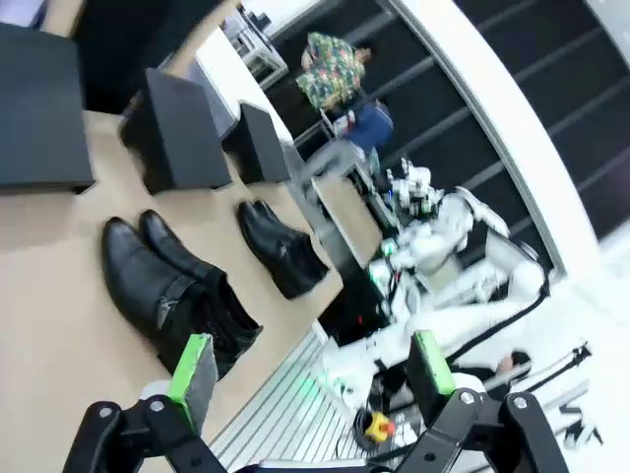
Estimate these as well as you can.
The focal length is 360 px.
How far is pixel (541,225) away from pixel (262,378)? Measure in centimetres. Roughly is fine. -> about 481 centimetres
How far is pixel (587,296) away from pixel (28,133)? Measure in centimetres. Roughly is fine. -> about 481 centimetres
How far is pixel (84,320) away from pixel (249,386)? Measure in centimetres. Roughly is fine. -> about 30 centimetres
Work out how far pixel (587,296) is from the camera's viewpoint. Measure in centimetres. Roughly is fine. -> about 338 centimetres
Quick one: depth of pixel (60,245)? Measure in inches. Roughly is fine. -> about 15 inches
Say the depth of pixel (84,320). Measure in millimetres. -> about 369 millimetres
